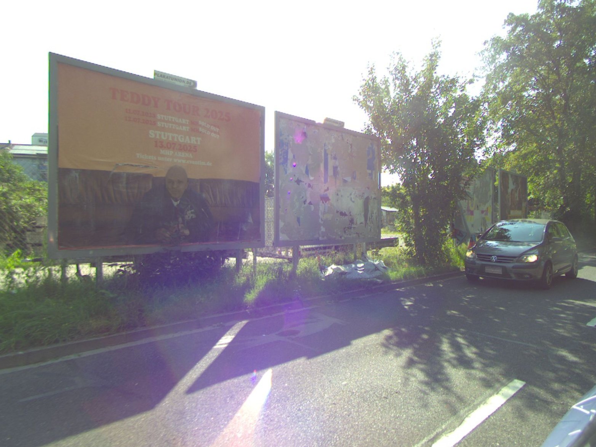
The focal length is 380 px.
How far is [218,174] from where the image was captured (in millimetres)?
6916

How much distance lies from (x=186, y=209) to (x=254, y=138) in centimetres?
203

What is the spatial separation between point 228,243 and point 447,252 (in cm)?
831

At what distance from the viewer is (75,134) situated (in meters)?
5.30

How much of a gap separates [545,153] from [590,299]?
26.8 metres

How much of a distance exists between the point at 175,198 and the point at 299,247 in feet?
10.5

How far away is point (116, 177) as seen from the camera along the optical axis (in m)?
5.66

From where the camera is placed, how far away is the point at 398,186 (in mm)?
10661

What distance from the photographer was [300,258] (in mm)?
8302

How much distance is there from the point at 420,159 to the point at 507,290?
4.02m

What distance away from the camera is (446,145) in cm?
1099

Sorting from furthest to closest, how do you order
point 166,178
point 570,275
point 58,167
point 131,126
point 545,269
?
point 570,275 → point 545,269 → point 166,178 → point 131,126 → point 58,167

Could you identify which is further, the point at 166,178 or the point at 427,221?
the point at 427,221

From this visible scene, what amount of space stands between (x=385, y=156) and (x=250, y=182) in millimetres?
6550

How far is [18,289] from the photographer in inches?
190

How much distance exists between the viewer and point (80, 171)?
5.36 metres

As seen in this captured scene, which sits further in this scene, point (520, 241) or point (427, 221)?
point (427, 221)

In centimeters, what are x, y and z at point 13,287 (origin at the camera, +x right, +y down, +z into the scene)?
(-364, 79, 468)

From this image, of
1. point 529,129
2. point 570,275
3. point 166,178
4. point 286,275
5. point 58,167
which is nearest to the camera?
point 58,167

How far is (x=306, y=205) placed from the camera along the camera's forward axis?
8.48 metres

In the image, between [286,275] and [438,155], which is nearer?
[286,275]

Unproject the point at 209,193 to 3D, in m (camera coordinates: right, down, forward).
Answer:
(-1.60, -0.53, 6.78)

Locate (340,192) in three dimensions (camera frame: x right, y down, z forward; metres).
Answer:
(1.02, -0.73, 9.24)
